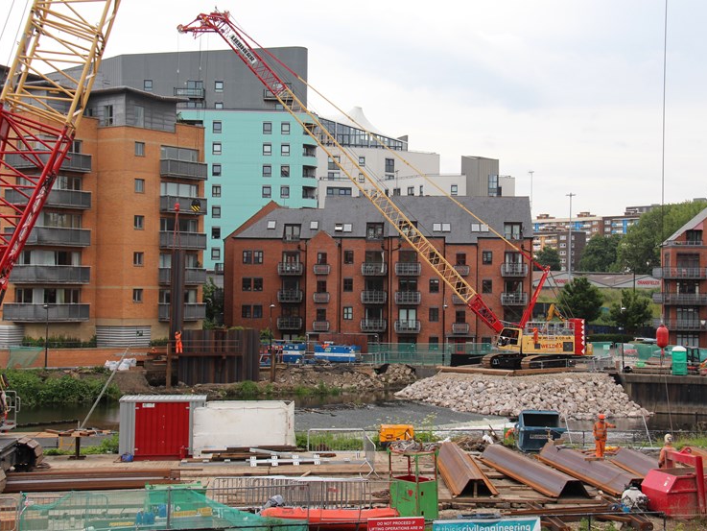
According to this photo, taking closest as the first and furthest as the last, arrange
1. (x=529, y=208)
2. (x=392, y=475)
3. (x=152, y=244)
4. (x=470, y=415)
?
(x=392, y=475) < (x=470, y=415) < (x=152, y=244) < (x=529, y=208)

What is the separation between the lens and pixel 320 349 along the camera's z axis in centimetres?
6485

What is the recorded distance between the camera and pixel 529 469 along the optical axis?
23.3 metres

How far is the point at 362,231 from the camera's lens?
245 ft

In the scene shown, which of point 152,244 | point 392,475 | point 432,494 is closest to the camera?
point 432,494

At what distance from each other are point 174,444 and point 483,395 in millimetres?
30668

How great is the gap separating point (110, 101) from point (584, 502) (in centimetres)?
5045

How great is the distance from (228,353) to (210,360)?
123 cm

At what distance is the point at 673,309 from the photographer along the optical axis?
74038 millimetres

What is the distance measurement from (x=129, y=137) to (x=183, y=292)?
12.7 meters

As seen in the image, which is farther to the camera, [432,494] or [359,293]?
[359,293]

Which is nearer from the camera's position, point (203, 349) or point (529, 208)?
point (203, 349)

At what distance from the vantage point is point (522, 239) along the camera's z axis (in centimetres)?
7383

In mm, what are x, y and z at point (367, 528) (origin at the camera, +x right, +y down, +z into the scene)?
(281, 5121, 17076)

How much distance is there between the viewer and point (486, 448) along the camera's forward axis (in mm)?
26607

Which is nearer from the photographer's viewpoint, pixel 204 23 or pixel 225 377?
pixel 225 377

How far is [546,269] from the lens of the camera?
207 feet

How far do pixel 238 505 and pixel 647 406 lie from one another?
131 feet

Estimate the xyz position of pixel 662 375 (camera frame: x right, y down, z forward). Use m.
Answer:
(19.17, 6.85, 54.17)

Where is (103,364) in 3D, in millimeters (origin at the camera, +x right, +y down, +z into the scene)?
(-16180, 6386, 56865)

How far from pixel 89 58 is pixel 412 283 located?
4381 centimetres

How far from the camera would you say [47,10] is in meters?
30.6

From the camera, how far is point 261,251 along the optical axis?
7642cm
